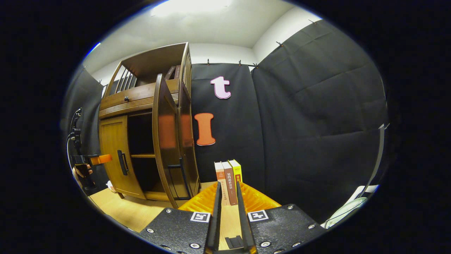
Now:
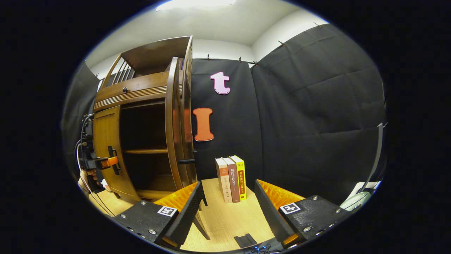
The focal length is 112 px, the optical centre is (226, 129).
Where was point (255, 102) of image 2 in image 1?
[256, 105]
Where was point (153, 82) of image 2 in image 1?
[151, 91]
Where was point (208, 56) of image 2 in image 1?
[207, 61]
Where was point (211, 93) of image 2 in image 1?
[212, 98]
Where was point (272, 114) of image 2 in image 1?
[273, 117]
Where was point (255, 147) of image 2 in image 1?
[257, 151]
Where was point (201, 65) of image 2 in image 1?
[201, 70]
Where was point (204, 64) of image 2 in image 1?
[204, 69]
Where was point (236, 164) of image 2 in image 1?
[233, 168]
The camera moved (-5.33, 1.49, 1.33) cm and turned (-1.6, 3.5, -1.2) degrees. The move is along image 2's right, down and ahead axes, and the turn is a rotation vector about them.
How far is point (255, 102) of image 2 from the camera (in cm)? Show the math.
In image 1: (256, 105)
Lens distortion: too large to triangulate
Depth ≈ 115.1 cm
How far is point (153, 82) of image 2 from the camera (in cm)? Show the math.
In image 1: (151, 91)
Lens distortion: too large to triangulate
Depth ≈ 39.7 cm
